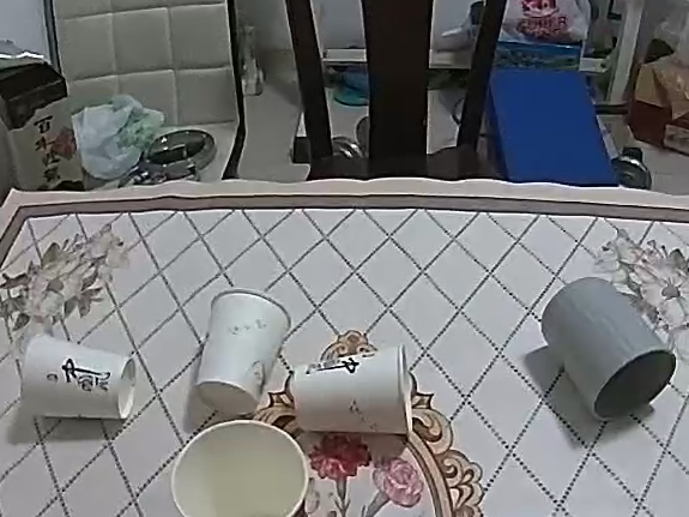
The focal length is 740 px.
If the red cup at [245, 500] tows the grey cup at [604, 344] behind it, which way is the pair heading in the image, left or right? Left.
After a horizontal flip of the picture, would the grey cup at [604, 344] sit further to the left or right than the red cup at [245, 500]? Left.
